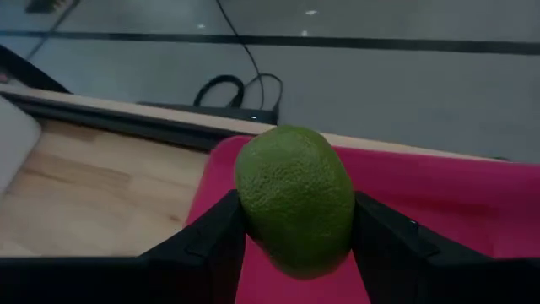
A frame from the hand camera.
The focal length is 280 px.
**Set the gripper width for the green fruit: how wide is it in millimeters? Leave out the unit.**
37

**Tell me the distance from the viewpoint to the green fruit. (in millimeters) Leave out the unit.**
87

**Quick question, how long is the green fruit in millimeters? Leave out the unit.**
52

